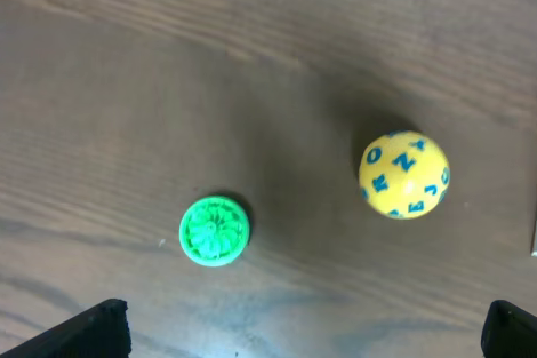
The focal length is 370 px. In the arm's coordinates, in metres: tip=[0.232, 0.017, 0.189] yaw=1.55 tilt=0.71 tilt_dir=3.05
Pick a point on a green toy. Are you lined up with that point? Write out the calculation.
Green toy: pixel (215, 223)
Where the gripper would land if lowered straight down: (284, 296)
Gap right in the image ≈ -0.053 m
Gap up in the image ≈ 0.053 m
Image right, in the arm's axes = (cos(yaw), sin(yaw)) = (cos(1.55), sin(1.55)) = (0.021, 1.000)
Image up, in the arm's axes = (-sin(yaw), cos(yaw)) = (-1.000, 0.021)
Move = gap right * image right + gap up * image up = -0.053 * (0.021, 1.000) + 0.053 * (-1.000, 0.021) = (-0.054, -0.052) m
Goal = tip + move = (0.232, 0.017) + (-0.054, -0.052) = (0.178, -0.035) m
Distance to move = sqrt((-0.054)^2 + (-0.052)^2) = 0.075 m
Lined up (within 0.02 m)? 0.075 >= 0.02, so no
